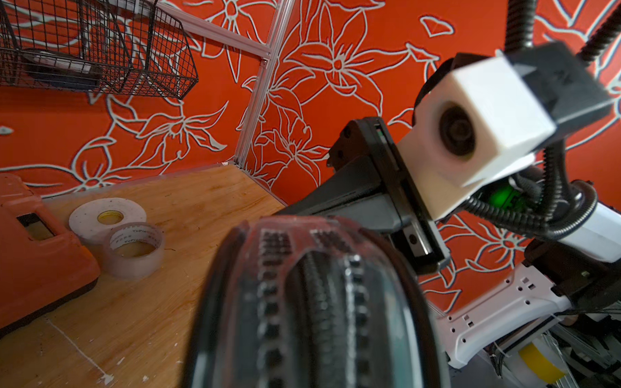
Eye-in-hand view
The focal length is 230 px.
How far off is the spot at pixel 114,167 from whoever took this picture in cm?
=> 57.6 cm
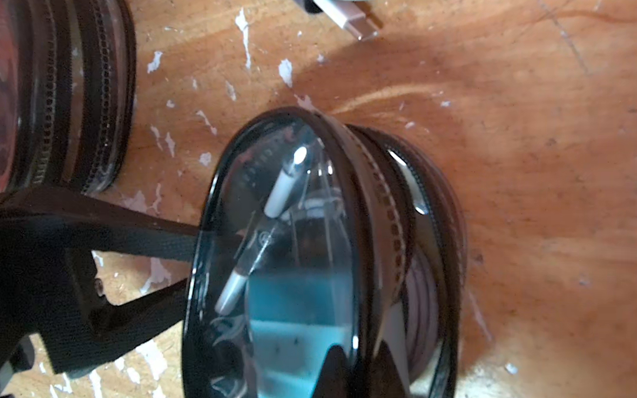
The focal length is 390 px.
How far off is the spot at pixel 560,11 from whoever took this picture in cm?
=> 9.3 cm
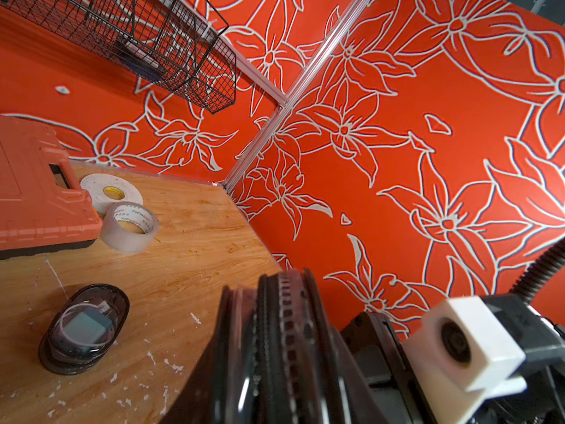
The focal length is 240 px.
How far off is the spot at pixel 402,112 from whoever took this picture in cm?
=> 72.0 cm
